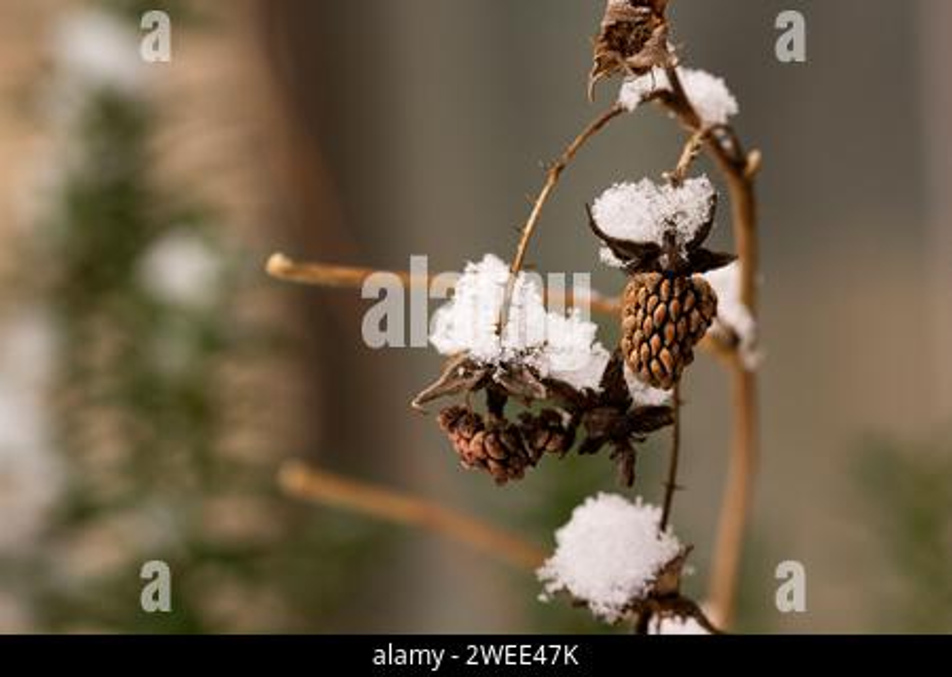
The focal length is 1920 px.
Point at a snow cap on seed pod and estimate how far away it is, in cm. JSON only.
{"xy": [614, 557], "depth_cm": 20.4}
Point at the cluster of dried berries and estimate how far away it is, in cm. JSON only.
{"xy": [544, 424], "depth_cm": 19.3}
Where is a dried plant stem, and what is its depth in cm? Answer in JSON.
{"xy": [741, 373], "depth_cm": 22.7}
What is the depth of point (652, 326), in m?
0.18
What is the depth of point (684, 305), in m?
0.19
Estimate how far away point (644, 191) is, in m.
0.19
